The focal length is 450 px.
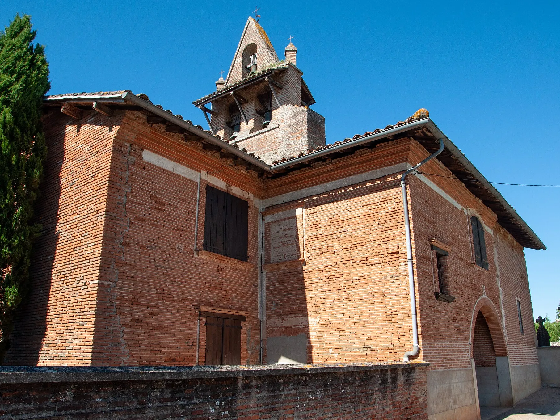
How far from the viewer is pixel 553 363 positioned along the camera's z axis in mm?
18724

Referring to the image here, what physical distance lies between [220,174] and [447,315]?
19.9ft

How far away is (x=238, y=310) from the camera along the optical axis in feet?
33.5

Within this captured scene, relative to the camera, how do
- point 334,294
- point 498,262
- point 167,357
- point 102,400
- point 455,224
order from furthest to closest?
point 498,262 → point 455,224 → point 334,294 → point 167,357 → point 102,400

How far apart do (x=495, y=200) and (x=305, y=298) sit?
7.67 meters

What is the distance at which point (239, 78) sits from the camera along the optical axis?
17867 mm

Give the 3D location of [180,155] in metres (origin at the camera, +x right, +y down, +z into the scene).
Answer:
(-2.12, -1.16, 9.64)

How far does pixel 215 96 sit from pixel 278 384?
13.7 meters

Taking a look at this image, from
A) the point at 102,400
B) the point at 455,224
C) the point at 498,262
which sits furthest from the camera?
the point at 498,262

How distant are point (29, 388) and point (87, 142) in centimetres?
652

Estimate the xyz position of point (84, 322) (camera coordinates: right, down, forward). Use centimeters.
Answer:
(-326, 188, 758)

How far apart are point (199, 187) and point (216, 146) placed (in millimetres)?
1003

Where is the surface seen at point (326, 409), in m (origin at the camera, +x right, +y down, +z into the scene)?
(0.59, 2.54, 5.79)

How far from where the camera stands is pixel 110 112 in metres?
8.76

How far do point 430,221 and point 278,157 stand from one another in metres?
6.05

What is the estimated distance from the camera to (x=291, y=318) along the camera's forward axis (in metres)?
10.4

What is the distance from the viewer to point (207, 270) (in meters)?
9.70

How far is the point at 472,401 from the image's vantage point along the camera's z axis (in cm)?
1045

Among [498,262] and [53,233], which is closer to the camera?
[53,233]

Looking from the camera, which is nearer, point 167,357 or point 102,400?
point 102,400

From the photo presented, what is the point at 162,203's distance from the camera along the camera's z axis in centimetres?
907

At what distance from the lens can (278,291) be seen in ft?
35.4
